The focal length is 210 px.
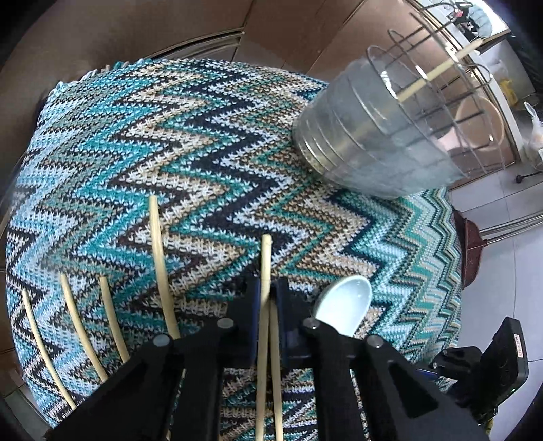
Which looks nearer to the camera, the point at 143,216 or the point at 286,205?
the point at 143,216

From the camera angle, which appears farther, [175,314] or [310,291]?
[310,291]

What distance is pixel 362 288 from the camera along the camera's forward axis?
0.127 metres

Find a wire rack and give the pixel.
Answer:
[379,135]

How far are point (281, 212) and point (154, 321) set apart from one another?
107mm

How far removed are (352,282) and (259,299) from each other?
0.061 meters

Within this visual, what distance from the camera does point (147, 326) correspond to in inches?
3.77

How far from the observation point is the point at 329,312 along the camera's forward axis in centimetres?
12.2

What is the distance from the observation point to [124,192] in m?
0.105

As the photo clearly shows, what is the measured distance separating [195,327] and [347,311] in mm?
100

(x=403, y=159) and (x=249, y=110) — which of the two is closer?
(x=403, y=159)

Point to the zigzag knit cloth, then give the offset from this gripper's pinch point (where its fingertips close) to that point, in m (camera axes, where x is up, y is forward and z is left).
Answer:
(190, 152), offset (0.085, -0.005, 0.052)

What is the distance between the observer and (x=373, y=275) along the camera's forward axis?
0.530 ft

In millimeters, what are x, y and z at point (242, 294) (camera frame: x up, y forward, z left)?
(-39, 120, 16)

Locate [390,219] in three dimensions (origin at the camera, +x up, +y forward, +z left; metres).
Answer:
(0.009, 0.186, -0.124)

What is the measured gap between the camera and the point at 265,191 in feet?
0.458

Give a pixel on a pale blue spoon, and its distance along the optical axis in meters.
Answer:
[344,303], 0.127 meters

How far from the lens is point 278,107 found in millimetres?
160

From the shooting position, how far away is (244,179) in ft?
0.445

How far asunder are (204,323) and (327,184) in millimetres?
138
